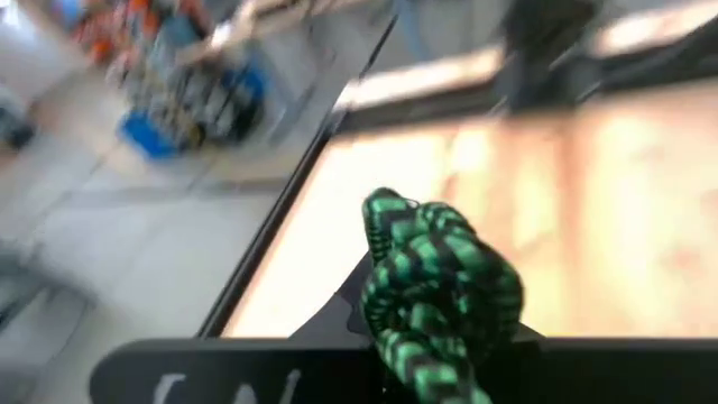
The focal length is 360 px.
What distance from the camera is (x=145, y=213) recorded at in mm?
2913

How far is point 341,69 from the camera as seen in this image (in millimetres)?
2374

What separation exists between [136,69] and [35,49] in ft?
9.012

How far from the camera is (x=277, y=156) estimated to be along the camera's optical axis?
8.602ft

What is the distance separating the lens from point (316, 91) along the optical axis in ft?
10.160

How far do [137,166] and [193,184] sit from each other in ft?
3.862

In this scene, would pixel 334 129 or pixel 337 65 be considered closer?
pixel 334 129

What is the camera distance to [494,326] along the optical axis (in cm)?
6.1

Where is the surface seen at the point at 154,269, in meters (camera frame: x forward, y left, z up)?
(2.304, 1.328, -0.411)

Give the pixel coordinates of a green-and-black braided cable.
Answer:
[440, 282]

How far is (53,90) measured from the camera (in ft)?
14.630

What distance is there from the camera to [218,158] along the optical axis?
3.025 meters

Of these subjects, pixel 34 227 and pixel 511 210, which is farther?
pixel 34 227

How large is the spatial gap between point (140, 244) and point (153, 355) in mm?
3041

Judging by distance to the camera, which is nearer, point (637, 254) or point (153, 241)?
point (637, 254)

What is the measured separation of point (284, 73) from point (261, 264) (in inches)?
123.01

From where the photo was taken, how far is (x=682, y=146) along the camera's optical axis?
1.188ft

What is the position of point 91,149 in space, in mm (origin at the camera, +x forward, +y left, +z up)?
(4188, 3154, 649)
